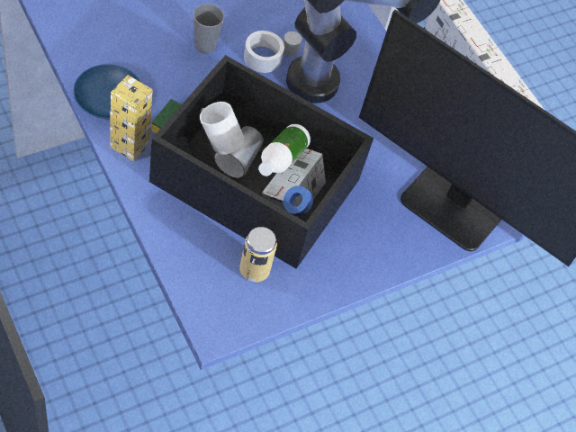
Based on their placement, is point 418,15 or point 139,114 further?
point 418,15

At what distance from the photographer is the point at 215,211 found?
2437 mm

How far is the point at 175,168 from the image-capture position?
7.869ft

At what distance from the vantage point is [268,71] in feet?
8.94

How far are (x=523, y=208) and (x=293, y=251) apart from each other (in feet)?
1.72

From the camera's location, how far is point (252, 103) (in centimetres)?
257.3

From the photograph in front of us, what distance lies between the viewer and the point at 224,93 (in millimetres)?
2601

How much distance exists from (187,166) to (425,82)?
1.810 feet

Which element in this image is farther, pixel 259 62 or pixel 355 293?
pixel 259 62

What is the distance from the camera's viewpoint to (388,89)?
8.064 ft

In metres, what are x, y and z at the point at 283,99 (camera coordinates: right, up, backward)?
(-0.009, 0.269, -2.497)

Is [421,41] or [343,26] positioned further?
[343,26]

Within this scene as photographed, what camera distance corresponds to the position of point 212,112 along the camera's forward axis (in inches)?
97.13

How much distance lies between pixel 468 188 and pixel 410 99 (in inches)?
10.00

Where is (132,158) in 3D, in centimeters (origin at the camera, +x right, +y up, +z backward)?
(-36.2, 13.3, -251.9)

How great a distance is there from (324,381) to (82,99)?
123.5 cm

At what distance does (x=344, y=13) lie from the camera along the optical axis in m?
2.87

